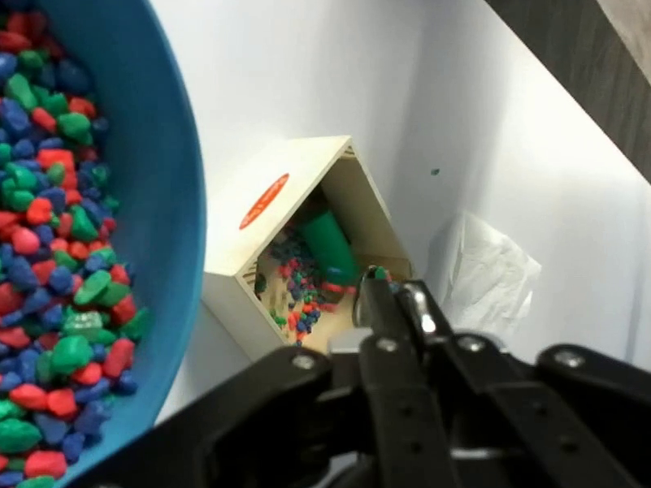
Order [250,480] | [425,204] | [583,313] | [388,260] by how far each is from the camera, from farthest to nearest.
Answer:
[583,313], [425,204], [388,260], [250,480]

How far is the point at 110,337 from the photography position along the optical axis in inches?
5.90

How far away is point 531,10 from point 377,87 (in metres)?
2.217

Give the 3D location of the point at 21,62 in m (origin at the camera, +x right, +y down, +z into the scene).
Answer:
(-0.074, -0.044, 0.142)

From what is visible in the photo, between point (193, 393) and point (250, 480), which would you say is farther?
point (193, 393)

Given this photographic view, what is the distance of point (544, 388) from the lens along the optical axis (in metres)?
0.106

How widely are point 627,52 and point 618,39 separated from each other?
142mm

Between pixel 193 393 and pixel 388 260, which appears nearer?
pixel 193 393

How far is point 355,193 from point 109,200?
28.0 cm

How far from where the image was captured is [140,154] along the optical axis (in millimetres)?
159

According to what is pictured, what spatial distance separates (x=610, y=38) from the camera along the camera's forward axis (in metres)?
3.004

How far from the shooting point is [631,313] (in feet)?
3.316

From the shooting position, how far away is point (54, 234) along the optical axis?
0.476ft

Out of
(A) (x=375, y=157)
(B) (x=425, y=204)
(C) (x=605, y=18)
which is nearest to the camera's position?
(A) (x=375, y=157)

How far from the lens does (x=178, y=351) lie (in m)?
0.157

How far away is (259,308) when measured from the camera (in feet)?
1.139

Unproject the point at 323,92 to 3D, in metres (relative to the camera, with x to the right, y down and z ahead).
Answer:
(-0.002, -0.117, 0.460)

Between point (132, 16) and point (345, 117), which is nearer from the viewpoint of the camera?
point (132, 16)

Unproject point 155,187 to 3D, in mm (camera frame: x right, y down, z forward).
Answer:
(-46, -15, 161)

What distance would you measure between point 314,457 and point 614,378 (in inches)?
2.38

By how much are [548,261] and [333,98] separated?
432mm

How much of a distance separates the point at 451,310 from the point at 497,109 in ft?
0.735

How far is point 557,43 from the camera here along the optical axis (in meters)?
2.610
